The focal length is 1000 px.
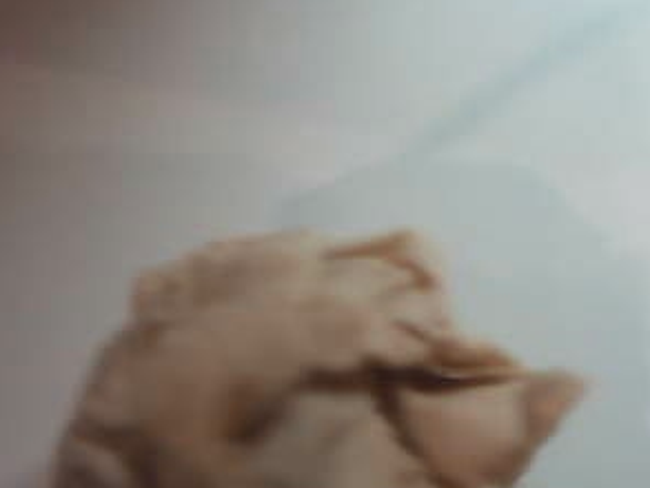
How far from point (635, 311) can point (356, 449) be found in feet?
0.16

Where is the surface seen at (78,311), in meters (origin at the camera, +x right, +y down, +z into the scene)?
(-0.030, 0.008, 0.131)

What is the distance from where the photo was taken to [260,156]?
133mm

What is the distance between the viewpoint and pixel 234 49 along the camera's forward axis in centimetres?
13.5

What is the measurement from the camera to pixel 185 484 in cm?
9.4

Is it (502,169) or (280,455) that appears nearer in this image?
(280,455)

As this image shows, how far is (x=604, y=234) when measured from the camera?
0.13 metres

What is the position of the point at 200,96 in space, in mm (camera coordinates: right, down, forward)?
(-16, -19, 134)

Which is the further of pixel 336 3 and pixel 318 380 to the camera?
pixel 336 3

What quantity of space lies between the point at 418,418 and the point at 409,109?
49 mm

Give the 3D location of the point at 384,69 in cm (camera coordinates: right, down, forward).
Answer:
(0.8, -2.3, 13.4)

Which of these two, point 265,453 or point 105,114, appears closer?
point 265,453

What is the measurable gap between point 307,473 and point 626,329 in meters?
0.05

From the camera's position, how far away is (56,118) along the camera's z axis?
13.5 cm

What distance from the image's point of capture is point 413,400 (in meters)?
0.10

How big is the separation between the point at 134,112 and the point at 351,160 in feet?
0.09

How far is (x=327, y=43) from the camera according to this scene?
0.14 m

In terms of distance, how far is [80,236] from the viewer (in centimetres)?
13.3

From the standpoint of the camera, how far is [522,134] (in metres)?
0.13

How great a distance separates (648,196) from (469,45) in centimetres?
3.1
